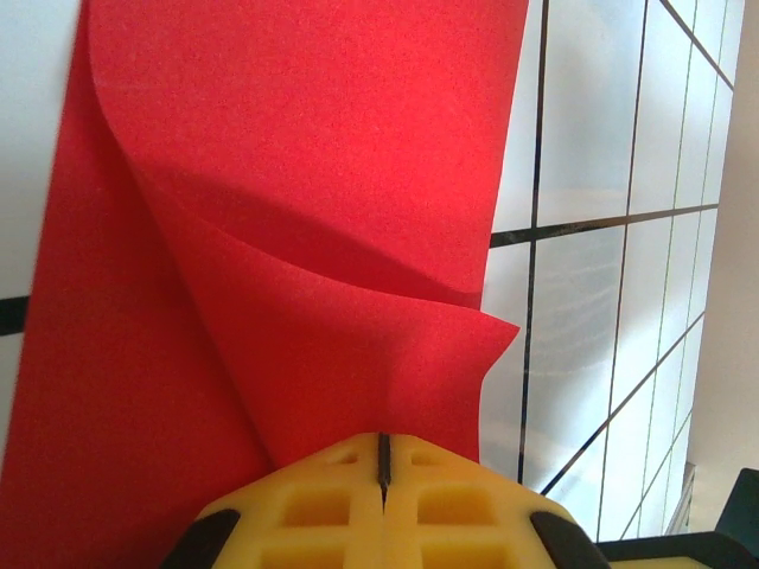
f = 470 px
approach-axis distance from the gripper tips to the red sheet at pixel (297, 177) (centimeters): 0.7
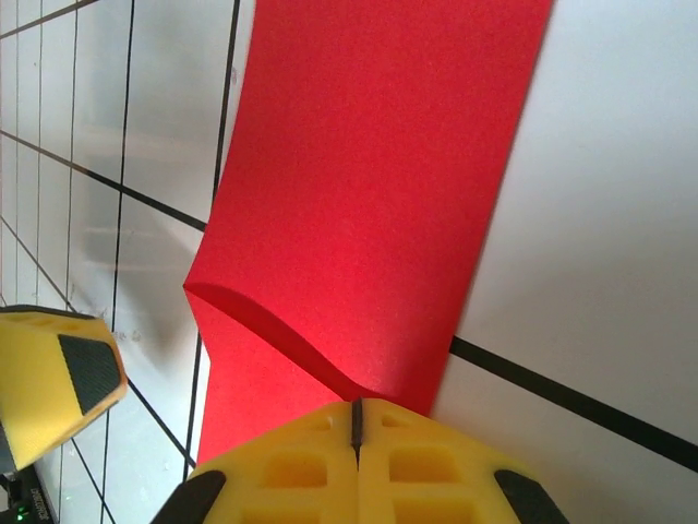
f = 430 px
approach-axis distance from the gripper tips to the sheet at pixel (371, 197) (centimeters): 3.6
